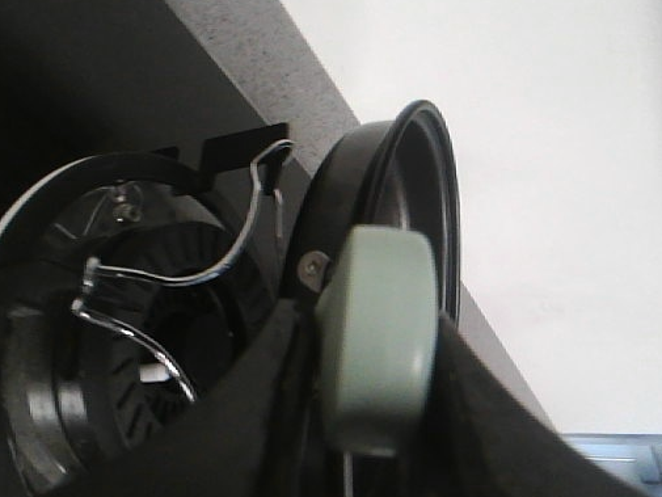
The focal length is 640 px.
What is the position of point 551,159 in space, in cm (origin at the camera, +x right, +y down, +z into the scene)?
(18.9, -7.6, 54.0)

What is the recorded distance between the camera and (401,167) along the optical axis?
0.29 meters

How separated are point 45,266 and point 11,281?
0.01m

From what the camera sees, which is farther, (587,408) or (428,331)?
(587,408)

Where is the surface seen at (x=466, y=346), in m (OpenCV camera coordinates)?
(0.022, 0.016, 0.106)

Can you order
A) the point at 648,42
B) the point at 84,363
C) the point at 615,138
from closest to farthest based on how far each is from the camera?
1. the point at 84,363
2. the point at 648,42
3. the point at 615,138

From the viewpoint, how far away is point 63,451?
244 mm

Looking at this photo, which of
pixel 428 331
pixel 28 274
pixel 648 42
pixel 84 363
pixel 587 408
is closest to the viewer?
pixel 428 331

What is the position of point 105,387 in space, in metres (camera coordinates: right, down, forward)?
(-0.078, 0.048, 0.234)

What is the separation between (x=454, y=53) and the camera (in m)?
0.46

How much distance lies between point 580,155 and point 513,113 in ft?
0.25

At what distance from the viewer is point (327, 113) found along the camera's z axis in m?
0.50

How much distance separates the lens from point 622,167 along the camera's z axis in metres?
0.53

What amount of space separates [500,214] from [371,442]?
551mm

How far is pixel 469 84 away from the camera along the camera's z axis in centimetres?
48.3

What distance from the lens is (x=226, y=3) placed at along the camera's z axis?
1.279 ft

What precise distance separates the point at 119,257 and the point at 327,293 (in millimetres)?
154

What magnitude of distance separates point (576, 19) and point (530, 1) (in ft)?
0.11

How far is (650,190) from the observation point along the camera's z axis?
1.805ft

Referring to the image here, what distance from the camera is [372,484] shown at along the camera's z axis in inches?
7.82

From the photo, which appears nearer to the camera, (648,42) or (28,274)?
(28,274)

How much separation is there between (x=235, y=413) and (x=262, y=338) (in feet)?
0.09

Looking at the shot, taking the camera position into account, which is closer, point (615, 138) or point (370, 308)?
point (370, 308)
